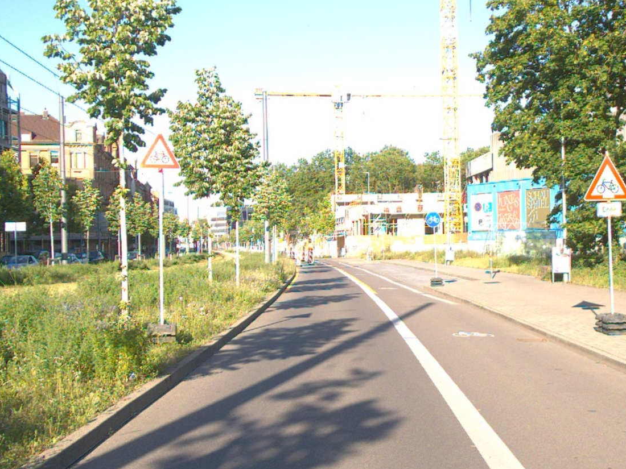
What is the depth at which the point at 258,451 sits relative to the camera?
6.93 metres

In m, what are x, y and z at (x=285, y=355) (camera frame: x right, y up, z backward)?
(-0.39, -1.65, -13.13)

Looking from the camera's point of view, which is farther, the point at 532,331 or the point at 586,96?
the point at 586,96

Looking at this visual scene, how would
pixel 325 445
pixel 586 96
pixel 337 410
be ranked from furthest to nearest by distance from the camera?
pixel 586 96 > pixel 337 410 > pixel 325 445

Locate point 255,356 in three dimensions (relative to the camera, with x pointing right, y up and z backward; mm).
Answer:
(-811, -1639, -13026)

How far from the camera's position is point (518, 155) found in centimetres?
3829

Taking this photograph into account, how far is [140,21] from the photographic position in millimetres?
14174

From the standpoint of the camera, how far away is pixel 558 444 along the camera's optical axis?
7113 millimetres

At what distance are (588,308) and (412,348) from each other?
318 inches

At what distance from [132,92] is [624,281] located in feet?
61.1

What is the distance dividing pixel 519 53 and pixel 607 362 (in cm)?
2665

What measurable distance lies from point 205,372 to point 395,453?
4.86m

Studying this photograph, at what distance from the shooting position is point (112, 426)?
7.63m

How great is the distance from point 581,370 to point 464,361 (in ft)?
5.48

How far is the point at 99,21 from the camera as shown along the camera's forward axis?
14.0 metres

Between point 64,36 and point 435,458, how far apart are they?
9.85 metres

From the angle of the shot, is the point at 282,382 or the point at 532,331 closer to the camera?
the point at 282,382

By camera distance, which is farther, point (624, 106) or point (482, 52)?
point (482, 52)

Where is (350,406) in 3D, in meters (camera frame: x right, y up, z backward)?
(0.37, -1.58, -8.85)

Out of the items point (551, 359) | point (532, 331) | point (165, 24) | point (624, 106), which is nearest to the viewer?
point (551, 359)

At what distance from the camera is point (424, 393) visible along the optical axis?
9.66m

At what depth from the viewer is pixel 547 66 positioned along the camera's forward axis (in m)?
31.9

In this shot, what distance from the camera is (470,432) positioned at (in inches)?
301
